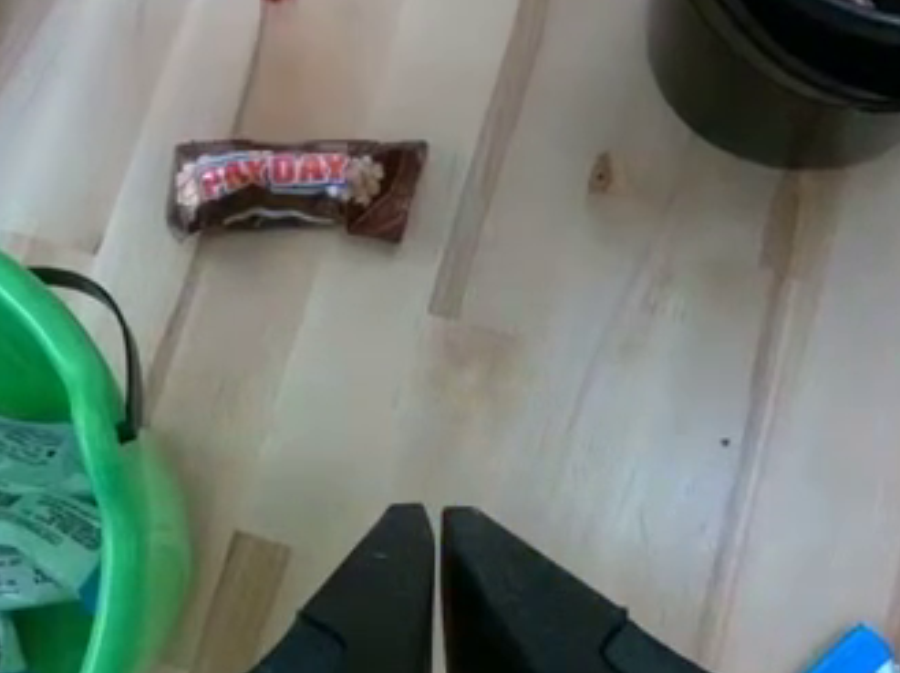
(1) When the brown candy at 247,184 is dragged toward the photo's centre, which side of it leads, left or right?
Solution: Right.
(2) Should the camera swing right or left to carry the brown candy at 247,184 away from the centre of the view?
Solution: Right.
